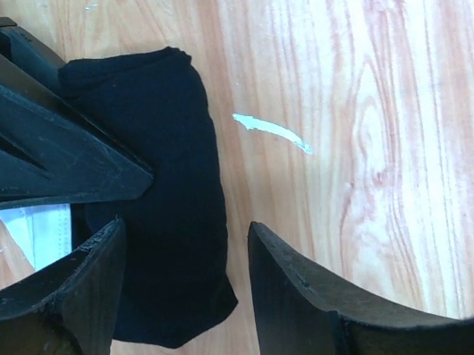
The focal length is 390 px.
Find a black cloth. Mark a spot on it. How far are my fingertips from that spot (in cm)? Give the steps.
Where the fingertips would meet: at (186, 229), depth ~ 14.9 cm
Black cloth: at (137, 91), depth ~ 14.0 cm
Forward = object depth - fingertip depth = 14.0 - 14.9 = -0.9 cm
Right of the fingertips ~ -1.8 cm
Down from the fingertips ~ -5.1 cm
Total distance = sqrt(forward**2 + right**2 + down**2) = sqrt((-0.9)**2 + (-1.8)**2 + (-5.1)**2) = 5.5 cm
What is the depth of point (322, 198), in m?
0.155
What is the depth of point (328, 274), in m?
0.096
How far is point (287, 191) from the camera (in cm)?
15.9
